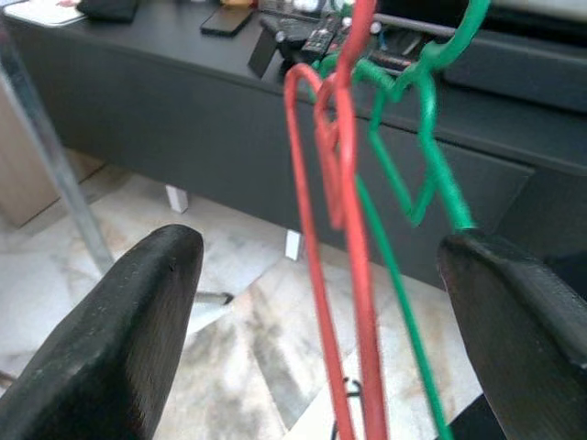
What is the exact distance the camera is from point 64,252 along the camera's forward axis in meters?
1.013

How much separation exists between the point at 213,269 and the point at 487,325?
0.970m

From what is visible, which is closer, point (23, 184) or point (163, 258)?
point (163, 258)

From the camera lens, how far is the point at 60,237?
3.435 feet

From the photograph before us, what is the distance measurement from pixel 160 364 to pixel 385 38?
0.777m

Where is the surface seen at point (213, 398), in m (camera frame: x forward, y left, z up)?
(0.789, 0.180, -0.380)

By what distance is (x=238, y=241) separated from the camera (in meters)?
1.074

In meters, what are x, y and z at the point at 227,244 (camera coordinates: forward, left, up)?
(1.064, 0.202, -0.071)

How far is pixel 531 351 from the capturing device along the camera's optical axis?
0.213 ft

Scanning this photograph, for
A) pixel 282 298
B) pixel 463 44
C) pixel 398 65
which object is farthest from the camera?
pixel 282 298

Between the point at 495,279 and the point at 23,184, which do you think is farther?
the point at 23,184

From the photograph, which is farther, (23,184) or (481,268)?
(23,184)

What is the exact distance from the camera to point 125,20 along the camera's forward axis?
771 millimetres

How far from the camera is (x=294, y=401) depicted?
79.3 cm

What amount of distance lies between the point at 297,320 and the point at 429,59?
850 millimetres

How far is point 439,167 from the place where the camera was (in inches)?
4.97

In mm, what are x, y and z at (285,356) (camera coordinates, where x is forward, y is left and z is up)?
(859, 29, -315)

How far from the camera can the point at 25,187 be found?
102.5 centimetres

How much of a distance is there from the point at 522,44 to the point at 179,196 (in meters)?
0.882

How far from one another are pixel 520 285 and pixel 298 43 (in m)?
0.707

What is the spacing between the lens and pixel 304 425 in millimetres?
765

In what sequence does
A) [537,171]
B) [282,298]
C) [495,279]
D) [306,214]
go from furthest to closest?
[282,298], [537,171], [306,214], [495,279]

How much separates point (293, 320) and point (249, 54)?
0.604 meters
